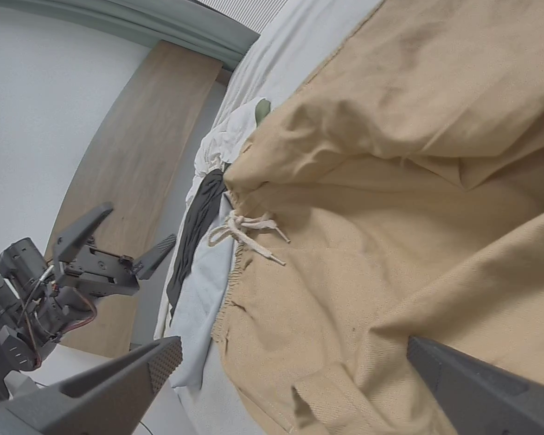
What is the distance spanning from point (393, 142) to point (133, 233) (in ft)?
3.168

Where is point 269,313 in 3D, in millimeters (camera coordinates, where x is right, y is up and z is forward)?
(-4, -89, 214)

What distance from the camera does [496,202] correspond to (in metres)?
0.082

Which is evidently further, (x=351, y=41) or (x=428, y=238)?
(x=351, y=41)

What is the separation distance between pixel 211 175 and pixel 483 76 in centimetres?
50.2

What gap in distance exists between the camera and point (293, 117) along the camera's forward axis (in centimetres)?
15.8

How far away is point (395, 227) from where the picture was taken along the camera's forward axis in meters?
0.131

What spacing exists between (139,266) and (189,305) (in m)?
0.175

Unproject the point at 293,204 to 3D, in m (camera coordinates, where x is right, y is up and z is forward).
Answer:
(0.020, 0.012, 0.224)

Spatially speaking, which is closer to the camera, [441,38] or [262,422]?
[441,38]

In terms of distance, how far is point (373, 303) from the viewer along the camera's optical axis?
116mm

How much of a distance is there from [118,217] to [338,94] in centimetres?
96.3

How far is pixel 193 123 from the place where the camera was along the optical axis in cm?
108.3

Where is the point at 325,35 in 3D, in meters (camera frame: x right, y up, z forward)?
(0.078, 0.286, 0.319)

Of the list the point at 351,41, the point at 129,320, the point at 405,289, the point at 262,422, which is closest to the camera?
the point at 405,289

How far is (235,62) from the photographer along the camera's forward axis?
1.217 metres

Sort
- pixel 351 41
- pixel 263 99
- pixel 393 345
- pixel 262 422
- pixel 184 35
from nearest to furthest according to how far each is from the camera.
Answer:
pixel 393 345 < pixel 262 422 < pixel 351 41 < pixel 263 99 < pixel 184 35

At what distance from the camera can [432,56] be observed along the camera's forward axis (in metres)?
0.097

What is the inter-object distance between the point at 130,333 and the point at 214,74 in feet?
4.208

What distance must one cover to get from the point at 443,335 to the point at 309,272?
109mm

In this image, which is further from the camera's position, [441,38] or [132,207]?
[132,207]

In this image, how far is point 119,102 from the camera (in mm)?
939

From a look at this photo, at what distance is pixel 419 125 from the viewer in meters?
0.082
